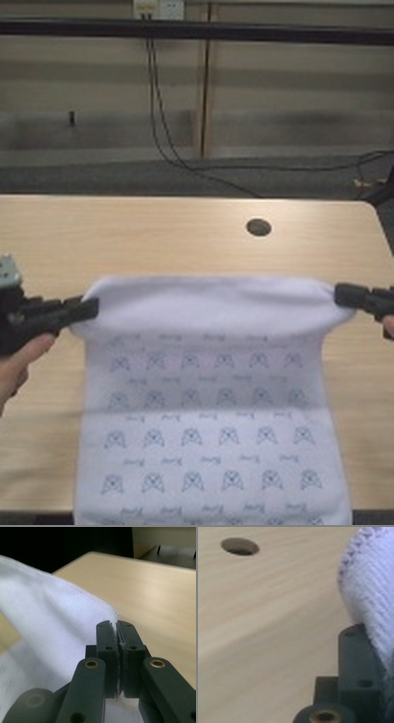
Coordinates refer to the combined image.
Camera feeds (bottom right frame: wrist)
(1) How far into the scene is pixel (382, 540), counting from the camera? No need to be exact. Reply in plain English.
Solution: The z-distance from the camera to pixel (382, 540) is 5 in.
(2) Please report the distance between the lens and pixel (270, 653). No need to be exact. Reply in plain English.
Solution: Looking through the camera, pixel (270, 653) is about 15 in away.
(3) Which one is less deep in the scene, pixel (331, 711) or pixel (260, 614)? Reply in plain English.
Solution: Of pixel (260, 614) and pixel (331, 711), the one nearer the lens is pixel (331, 711).
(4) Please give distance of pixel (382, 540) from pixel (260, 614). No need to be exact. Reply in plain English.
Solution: Pixel (382, 540) and pixel (260, 614) are 12 in apart.
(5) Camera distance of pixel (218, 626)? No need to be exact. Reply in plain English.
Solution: The range from the camera to pixel (218, 626) is 16 in.
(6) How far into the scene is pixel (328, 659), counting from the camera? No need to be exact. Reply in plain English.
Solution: Relative to the camera, pixel (328, 659) sits at a depth of 15 in.
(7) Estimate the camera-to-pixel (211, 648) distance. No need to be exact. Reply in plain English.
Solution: The camera sees pixel (211, 648) at a depth of 15 in.
